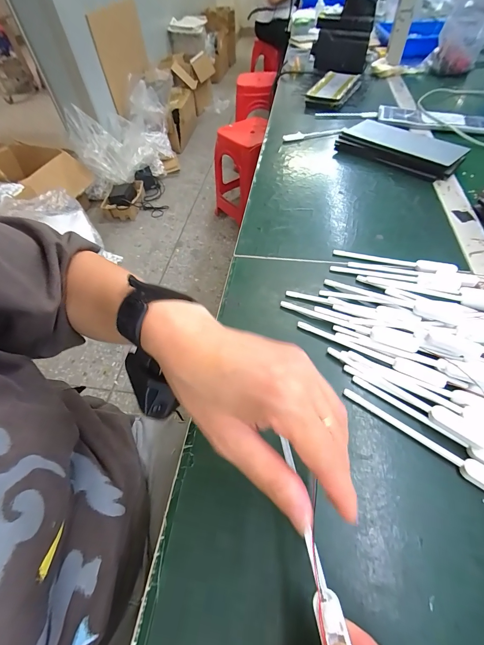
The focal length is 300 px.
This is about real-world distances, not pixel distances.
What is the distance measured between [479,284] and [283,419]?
32.6 cm

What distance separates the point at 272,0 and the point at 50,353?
275.9 cm

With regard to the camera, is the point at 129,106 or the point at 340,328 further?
the point at 129,106

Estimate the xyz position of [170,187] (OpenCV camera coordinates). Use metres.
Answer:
(-0.420, -0.805, 1.774)

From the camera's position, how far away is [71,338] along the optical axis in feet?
1.043

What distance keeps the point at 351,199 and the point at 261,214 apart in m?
0.145

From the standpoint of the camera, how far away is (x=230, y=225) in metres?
1.581

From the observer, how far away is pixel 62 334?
30.7 cm

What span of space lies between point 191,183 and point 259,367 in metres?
1.942

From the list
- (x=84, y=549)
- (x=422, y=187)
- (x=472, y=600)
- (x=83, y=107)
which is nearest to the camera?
(x=472, y=600)

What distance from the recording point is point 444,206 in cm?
44.3

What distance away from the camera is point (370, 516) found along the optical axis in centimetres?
22.1

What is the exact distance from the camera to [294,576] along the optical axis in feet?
0.659

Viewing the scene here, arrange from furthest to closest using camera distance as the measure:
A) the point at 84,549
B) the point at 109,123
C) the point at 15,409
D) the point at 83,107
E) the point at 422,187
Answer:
the point at 109,123, the point at 83,107, the point at 422,187, the point at 84,549, the point at 15,409

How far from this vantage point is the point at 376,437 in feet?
0.834

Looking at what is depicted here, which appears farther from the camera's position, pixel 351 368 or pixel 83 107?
pixel 83 107

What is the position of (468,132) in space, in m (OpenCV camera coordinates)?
(0.457, -0.384, 0.583)

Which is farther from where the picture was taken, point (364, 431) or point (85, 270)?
point (85, 270)

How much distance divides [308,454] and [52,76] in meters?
2.100

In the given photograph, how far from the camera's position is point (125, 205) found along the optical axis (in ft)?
5.175

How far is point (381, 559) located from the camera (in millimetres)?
206

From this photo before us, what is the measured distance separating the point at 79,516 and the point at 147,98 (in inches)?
84.35

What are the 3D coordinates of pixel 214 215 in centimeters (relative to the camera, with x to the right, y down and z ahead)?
(-15.2, -59.4, 164.9)
